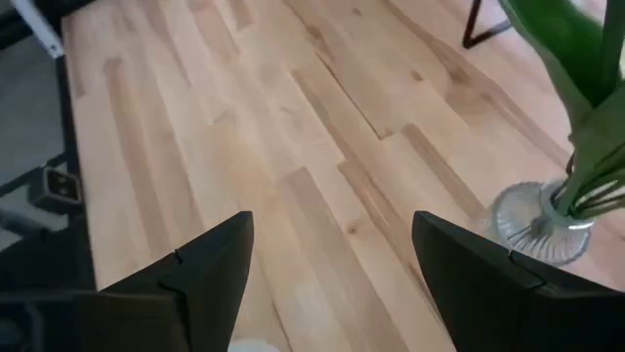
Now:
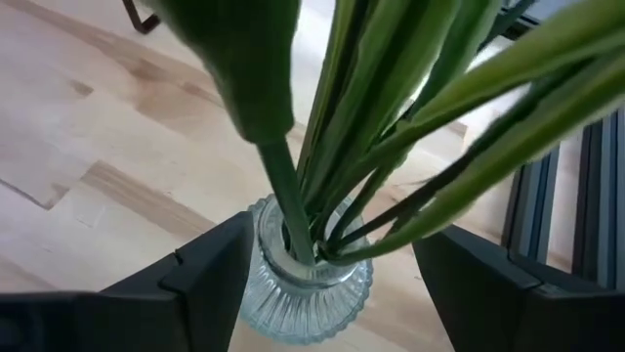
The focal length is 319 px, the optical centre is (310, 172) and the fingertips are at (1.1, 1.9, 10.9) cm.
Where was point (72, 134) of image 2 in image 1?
[403, 103]
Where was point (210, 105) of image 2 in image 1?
[495, 112]
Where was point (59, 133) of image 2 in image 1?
[396, 100]
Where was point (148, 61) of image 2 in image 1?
[463, 69]
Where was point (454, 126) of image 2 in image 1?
out of view
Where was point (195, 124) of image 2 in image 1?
[479, 122]
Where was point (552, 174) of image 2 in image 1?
out of view
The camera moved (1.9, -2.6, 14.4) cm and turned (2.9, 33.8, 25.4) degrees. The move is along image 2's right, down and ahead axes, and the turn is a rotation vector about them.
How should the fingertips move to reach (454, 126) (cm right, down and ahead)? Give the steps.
In image 1: out of view, so can't triangulate
Depth ≈ 27.4 cm
Right of the camera = (x - centre x) · depth / focal length = (454 - 310) · 27.4 / 319 = 12.4 cm
Down from the camera = (y - centre y) · depth / focal length = (126 - 172) · 27.4 / 319 = -4.0 cm
From the fingertips = (right, down, depth) - fingertips = (12.4, -4.0, 27.4) - (1.1, 1.9, 10.9) = (11.3, -5.9, 16.5) cm
Is that point where the fingertips would close? no
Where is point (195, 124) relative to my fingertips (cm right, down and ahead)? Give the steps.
In image 1: (479, 122)
Lens distortion: small
With the camera's turn undone = (479, 122) rotated by (-2.9, -33.8, -25.4) degrees = (252, 121)
Shift in x = 252 - 195 = 57 px
Pixels from centre = 252 - 310 = -58 px
Depth = (focal length · move right - pixels from centre · move ahead) / shift = (319 · 1.9 - (-58) · 14.4) / 57 = (606.1 - (-835.2)) / 57 = 1441.3 / 57 = 25.3 cm
Right of the camera = (x - centre x) · depth / focal length = (195 - 310) · 25.3 / 319 = -9.1 cm
Down from the camera = (y - centre y) · depth / focal length = (124 - 172) · 25.3 / 319 = -3.8 cm
From the fingertips = (right, down, depth) - fingertips = (-9.1, -3.8, 25.3) - (1.1, 1.9, 10.9) = (-10.2, -5.7, 14.4) cm
Is that point where the fingertips would close? no
